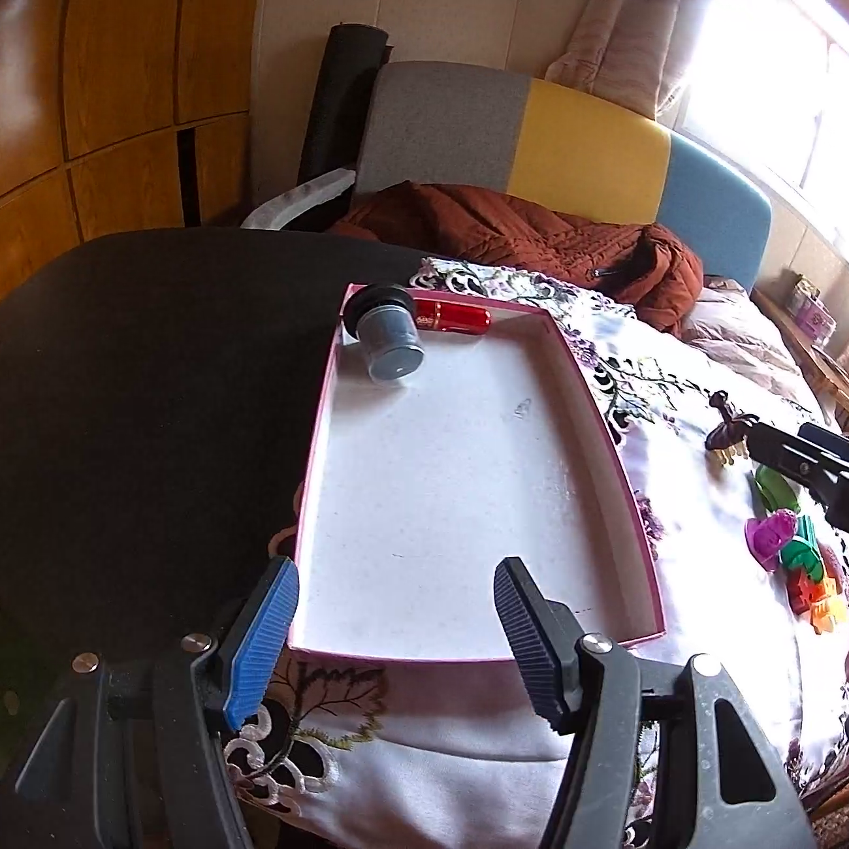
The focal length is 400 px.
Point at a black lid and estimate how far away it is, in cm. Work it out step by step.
Location: (373, 296)
Edge pixels: (342, 317), (410, 295)
Size in pixels = √((410 - 342)² + (317 - 295)²) = 71 px
Actual size ≈ 5.3 cm
Distance from the camera = focal length × actual size / size in pixels = 400 × 5.3 / 71 = 29.9 cm
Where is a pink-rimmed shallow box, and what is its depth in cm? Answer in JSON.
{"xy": [460, 467], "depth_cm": 24.9}
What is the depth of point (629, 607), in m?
0.191
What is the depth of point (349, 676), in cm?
16.6
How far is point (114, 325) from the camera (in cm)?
32.5
